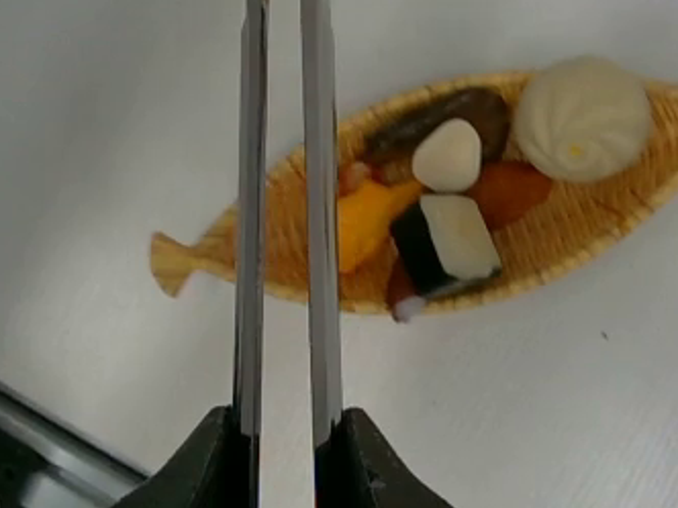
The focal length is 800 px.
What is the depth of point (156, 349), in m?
0.43
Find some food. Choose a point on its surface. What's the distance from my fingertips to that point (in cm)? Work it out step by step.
Where the fingertips would meet: at (286, 417), depth ≈ 14.9 cm
Food: at (585, 109), depth ≈ 34.2 cm
Forward = object depth − fingertip depth = 34.2 − 14.9 = 19.3 cm
Right of the fingertips ≈ 12.3 cm
Down from the fingertips ≈ -10.6 cm
Total distance = √(forward² + right² + down²) = √(19.3² + 12.3² + (-10.6)²) = 25.2 cm
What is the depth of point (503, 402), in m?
0.40
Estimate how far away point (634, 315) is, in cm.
39.3
